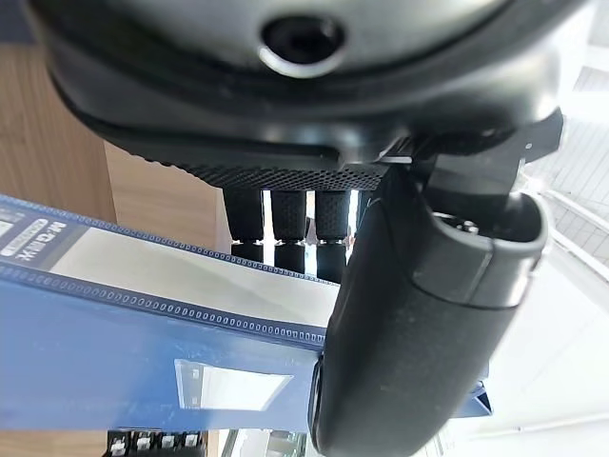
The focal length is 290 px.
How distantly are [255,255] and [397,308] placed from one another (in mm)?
109

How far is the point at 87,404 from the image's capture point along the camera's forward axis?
14.3cm

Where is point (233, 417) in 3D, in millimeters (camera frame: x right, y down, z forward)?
(-47, 96, 157)

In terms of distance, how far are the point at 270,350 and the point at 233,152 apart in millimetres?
77

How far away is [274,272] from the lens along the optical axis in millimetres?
127

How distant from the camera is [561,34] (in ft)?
0.136

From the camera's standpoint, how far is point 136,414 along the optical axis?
15.1 centimetres

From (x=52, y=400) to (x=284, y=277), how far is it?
0.438 feet

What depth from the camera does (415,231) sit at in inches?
2.14

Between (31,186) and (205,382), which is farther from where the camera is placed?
(31,186)

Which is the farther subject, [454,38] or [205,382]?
[205,382]

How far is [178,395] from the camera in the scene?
0.139 metres

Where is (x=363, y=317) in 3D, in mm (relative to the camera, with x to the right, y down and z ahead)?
(10, 18, 68)

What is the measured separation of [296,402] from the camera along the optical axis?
142 mm

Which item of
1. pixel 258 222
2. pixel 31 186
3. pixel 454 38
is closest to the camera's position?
pixel 454 38

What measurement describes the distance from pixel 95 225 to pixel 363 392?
0.118 meters

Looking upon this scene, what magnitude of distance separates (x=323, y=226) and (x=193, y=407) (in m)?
0.114

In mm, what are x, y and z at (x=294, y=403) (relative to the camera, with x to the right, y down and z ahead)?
(-12, 81, 143)

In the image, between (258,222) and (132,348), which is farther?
(258,222)

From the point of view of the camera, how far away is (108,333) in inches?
4.20

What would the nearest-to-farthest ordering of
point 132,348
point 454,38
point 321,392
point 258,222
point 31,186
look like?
point 454,38, point 321,392, point 132,348, point 258,222, point 31,186

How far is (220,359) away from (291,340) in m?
0.033

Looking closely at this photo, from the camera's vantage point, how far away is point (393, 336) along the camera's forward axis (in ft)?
0.207
